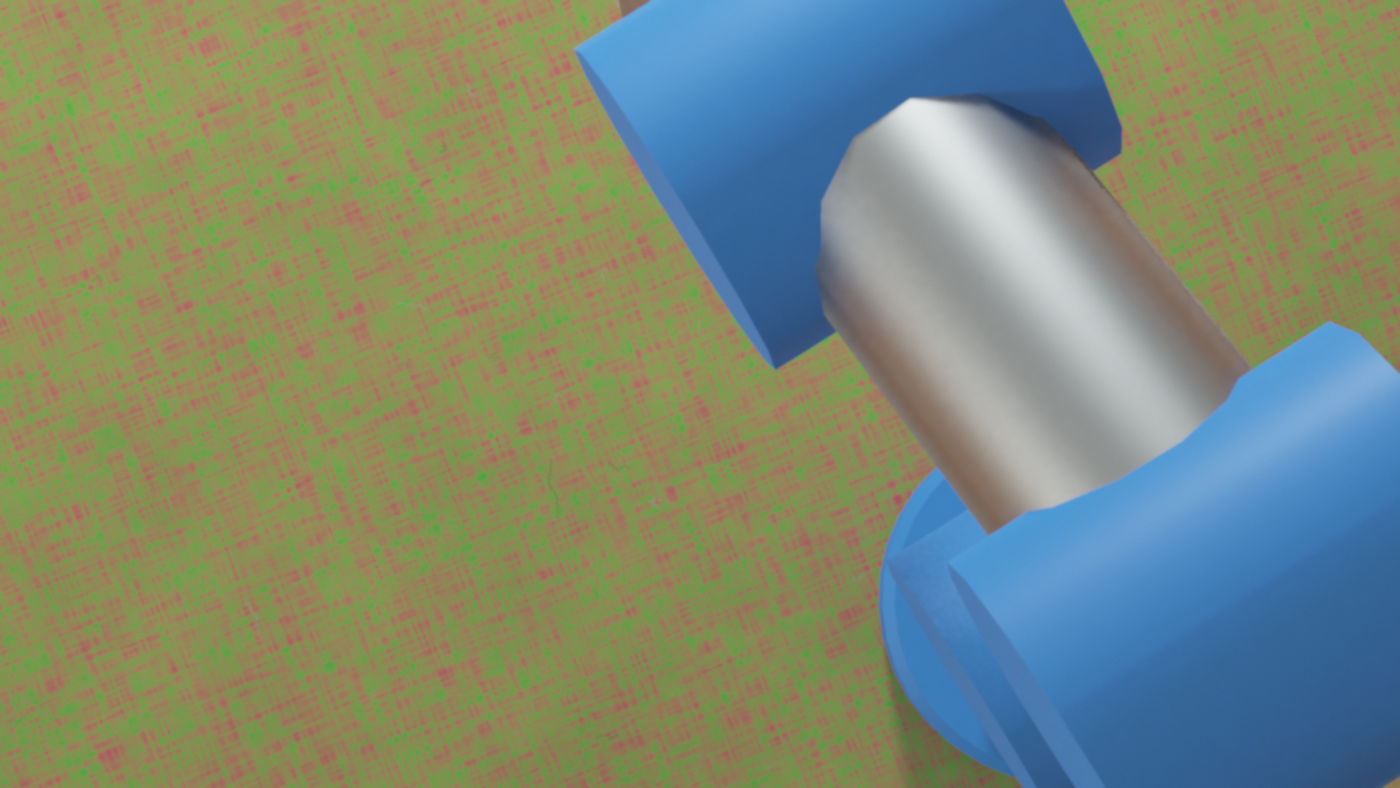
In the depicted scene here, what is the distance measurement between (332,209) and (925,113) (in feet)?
1.454

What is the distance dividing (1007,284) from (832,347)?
1.393 feet

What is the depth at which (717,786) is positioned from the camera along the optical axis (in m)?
1.234

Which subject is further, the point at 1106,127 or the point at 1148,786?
the point at 1106,127

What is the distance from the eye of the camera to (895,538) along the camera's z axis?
1.207 m

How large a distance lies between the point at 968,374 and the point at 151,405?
19.64 inches

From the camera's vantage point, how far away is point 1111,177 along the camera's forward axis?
49.03 inches

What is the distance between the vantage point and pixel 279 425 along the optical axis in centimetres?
124.0

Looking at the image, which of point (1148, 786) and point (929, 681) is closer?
point (1148, 786)

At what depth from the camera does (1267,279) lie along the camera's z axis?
1.243 meters

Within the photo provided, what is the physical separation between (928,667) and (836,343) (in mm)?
126

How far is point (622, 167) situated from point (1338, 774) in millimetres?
531

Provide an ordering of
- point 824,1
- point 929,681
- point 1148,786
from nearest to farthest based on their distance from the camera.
point 1148,786, point 824,1, point 929,681

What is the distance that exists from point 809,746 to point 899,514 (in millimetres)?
90

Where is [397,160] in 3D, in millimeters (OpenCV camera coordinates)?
(-111, -86, 1245)

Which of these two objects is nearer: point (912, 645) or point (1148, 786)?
point (1148, 786)

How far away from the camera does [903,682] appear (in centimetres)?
120.5

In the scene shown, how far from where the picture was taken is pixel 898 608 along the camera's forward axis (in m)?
1.202

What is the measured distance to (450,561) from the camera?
1.238 m

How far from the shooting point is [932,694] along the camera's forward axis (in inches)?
47.28

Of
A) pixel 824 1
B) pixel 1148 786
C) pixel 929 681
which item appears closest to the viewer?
pixel 1148 786

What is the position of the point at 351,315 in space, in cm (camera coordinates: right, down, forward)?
(-12.7, -2.9, 124.2)

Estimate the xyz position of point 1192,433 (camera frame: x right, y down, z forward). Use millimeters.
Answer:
(114, 9, 790)
